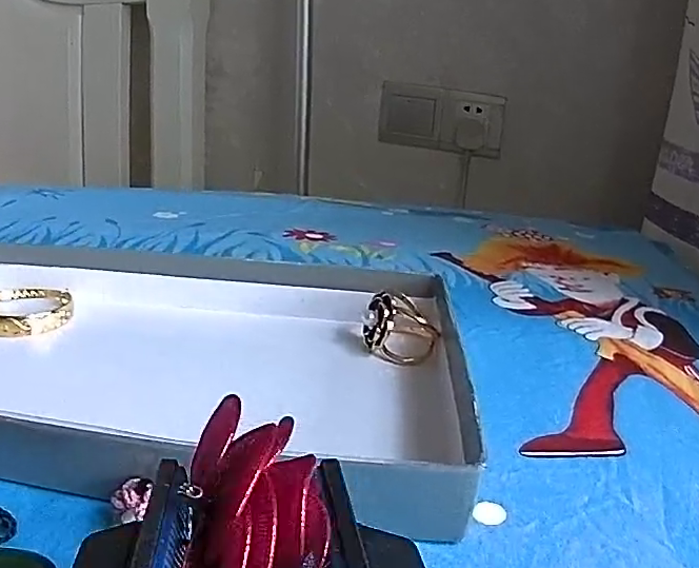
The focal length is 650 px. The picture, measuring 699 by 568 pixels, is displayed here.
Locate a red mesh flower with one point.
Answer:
(252, 534)

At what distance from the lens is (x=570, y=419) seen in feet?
0.91

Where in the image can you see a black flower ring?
[394, 329]

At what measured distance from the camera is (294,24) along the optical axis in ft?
2.88

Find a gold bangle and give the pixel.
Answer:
[22, 310]

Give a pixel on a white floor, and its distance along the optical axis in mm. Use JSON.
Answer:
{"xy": [365, 411], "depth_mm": 269}

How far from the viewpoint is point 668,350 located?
35.8cm

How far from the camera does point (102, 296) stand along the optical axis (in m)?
0.35

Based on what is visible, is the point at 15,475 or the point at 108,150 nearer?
the point at 15,475

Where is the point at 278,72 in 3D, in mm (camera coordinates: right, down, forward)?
(-96, -307, 906)

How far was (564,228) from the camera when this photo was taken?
2.025 ft

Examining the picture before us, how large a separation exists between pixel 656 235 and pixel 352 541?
660 mm

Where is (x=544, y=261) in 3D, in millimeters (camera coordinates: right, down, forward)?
(155, -18, 498)

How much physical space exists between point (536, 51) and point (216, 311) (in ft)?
2.22

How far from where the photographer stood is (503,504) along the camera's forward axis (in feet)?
0.73

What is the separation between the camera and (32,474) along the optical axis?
7.75 inches

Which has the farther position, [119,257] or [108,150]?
[108,150]

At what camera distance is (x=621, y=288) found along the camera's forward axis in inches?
18.03

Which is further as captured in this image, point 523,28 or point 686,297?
point 523,28

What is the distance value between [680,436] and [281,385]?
7.45 inches

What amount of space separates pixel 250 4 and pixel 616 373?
0.77 m
